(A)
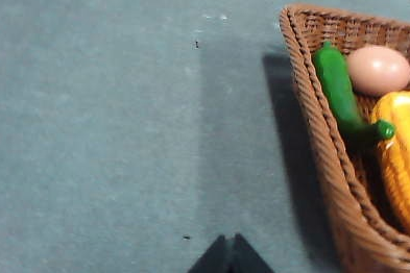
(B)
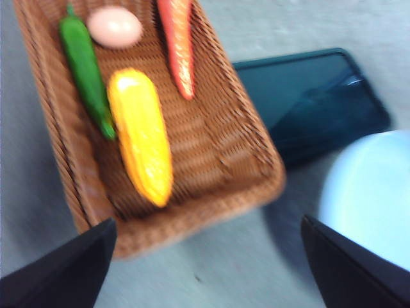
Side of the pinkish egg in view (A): right.
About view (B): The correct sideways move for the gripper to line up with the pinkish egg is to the left.
